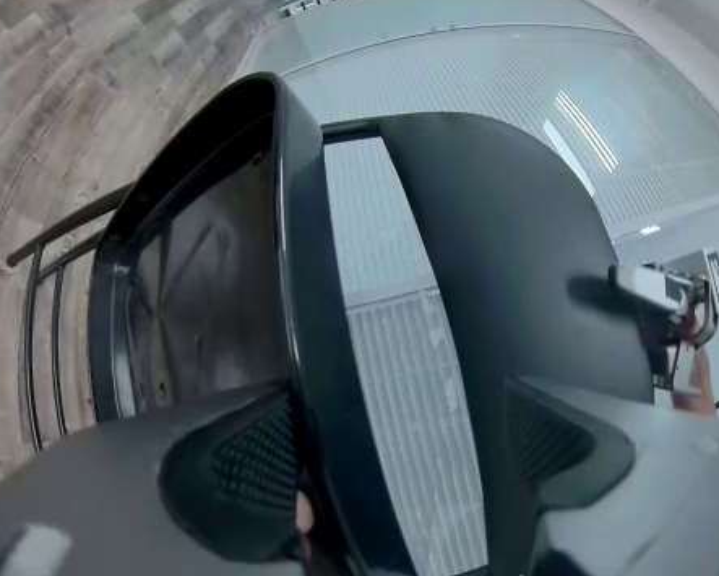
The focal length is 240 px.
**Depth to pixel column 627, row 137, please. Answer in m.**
0.353

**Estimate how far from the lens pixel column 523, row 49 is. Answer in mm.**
532

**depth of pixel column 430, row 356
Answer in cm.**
43.9

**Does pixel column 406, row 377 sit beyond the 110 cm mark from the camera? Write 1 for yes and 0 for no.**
0

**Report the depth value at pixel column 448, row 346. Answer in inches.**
17.0

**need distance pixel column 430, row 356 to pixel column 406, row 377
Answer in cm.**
6.1

